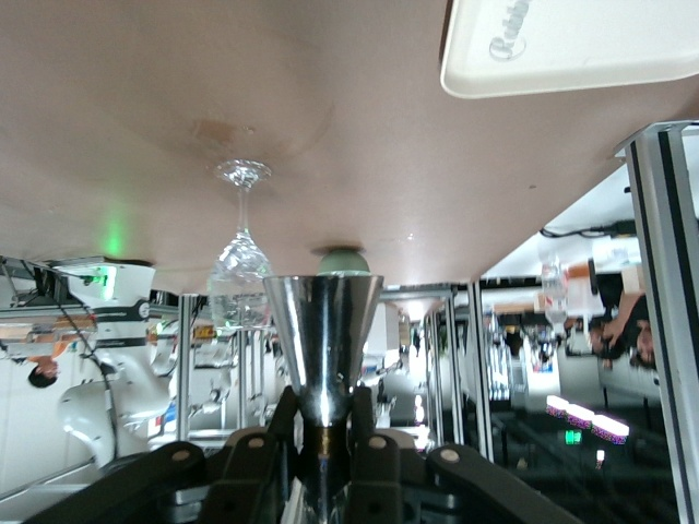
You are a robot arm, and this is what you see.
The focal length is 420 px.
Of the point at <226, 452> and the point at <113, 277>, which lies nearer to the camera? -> Out of the point at <226, 452> and the point at <113, 277>, closest to the camera is the point at <226, 452>.
